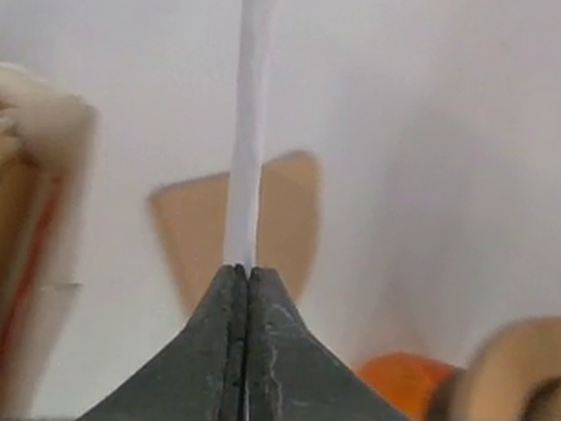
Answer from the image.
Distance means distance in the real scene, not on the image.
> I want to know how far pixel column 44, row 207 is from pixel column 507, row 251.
Just about 33.9 centimetres.
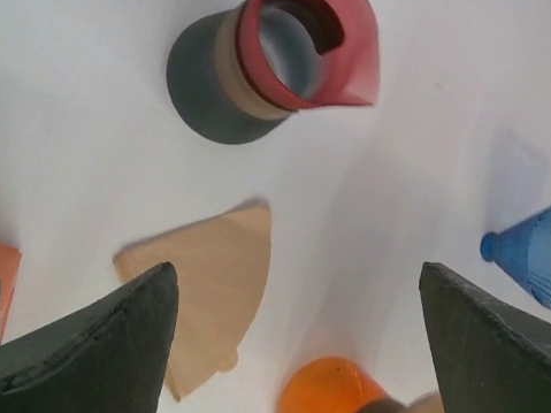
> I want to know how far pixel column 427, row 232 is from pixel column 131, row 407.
Just about 38.6 centimetres.
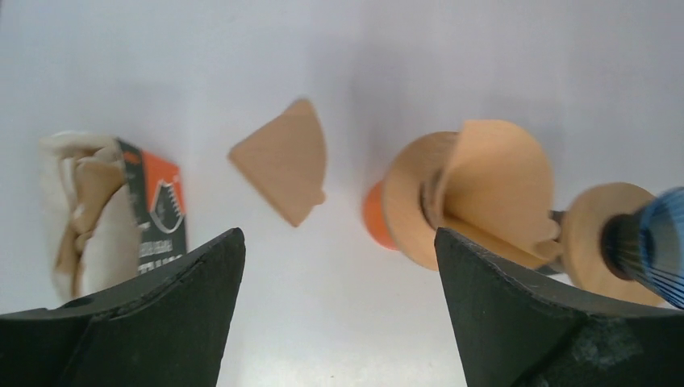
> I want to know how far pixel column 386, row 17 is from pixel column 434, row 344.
Just about 42.3 centimetres.
